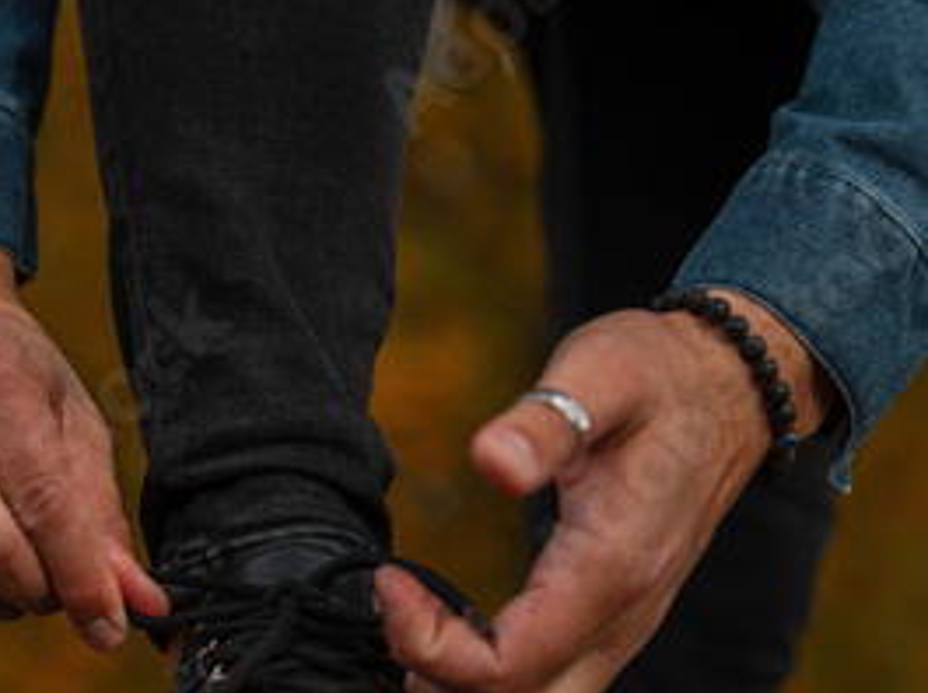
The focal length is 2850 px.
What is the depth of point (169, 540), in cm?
100.9
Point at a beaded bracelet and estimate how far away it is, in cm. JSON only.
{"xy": [754, 362], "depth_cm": 97.4}
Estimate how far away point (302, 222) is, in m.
0.99
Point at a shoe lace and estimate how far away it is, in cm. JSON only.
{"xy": [285, 666], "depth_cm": 94.9}
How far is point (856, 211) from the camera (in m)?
1.01
